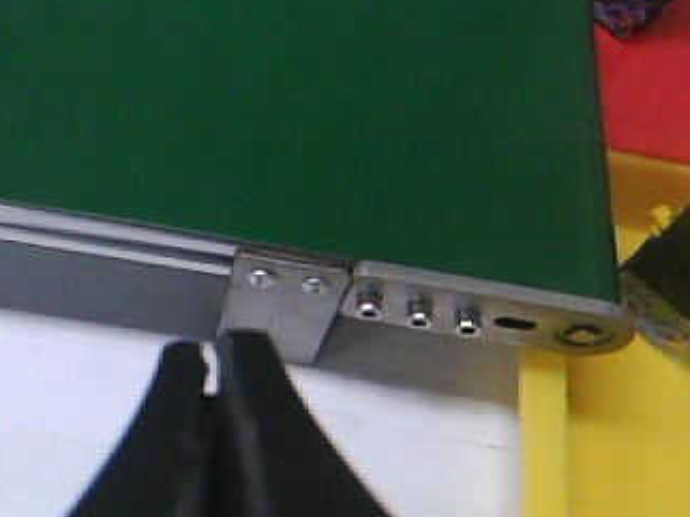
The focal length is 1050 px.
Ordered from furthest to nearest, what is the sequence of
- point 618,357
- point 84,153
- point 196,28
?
point 618,357 → point 196,28 → point 84,153

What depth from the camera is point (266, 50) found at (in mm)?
327

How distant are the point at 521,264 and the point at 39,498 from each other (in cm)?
15.8

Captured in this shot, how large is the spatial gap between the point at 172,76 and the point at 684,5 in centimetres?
25.5

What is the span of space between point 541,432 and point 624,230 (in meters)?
0.10

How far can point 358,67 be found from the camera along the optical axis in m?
0.33

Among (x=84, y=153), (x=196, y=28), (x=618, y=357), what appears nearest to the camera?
(x=84, y=153)

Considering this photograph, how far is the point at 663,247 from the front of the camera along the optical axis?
1.177ft

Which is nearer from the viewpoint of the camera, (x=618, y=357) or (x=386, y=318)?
(x=386, y=318)

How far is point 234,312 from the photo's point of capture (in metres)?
0.32

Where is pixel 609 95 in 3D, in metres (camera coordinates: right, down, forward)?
(0.105, -0.066, 0.435)

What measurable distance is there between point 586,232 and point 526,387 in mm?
53

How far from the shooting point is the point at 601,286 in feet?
1.02

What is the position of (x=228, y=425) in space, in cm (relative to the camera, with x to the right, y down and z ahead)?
(-1.0, 1.4, 9.4)

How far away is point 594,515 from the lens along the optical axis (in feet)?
1.16

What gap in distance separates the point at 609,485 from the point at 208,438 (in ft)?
0.94

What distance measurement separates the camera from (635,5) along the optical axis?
432mm

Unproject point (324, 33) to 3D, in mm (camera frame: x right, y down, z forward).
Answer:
(-6, -72, 334)

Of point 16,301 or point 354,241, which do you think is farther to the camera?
point 16,301

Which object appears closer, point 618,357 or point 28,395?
point 28,395

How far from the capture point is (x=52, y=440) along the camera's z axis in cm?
32.8

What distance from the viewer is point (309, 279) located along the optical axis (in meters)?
0.30

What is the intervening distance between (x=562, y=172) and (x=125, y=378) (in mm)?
151
